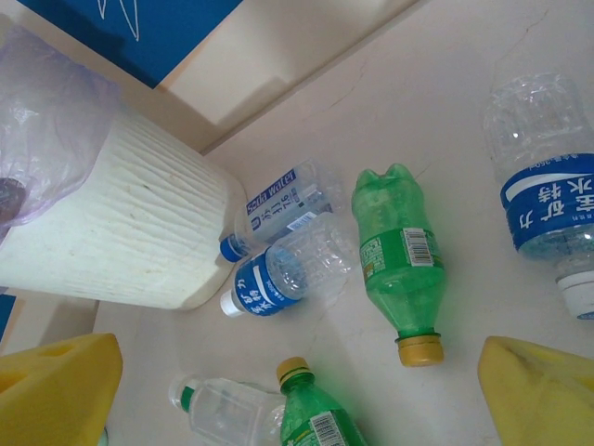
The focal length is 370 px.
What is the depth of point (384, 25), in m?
0.472
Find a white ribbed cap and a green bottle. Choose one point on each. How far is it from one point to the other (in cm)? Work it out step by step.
White ribbed cap: pixel (232, 307), depth ≈ 39.2 cm
Green bottle: pixel (401, 259), depth ≈ 26.4 cm
Gap across the image ≈ 15.8 cm
Depth gap = 39.2 - 26.4 = 12.8 cm
Distance = √(gap across the image² + depth gap²) = √(15.8² + 12.8²) = 20.3 cm
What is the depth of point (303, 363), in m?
0.328
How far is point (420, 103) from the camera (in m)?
0.376
